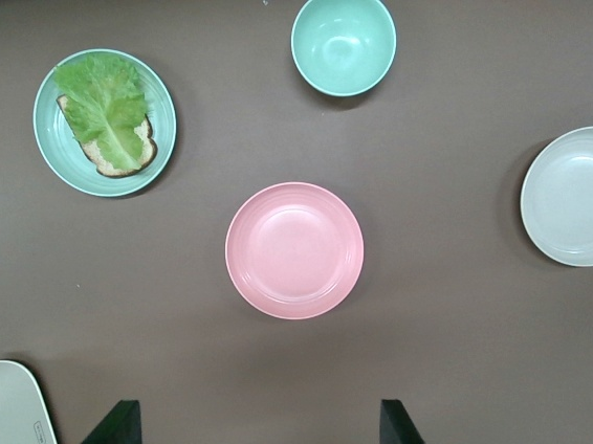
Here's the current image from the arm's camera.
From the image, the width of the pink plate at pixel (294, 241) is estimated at 197 mm.
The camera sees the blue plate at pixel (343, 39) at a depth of 552 mm.
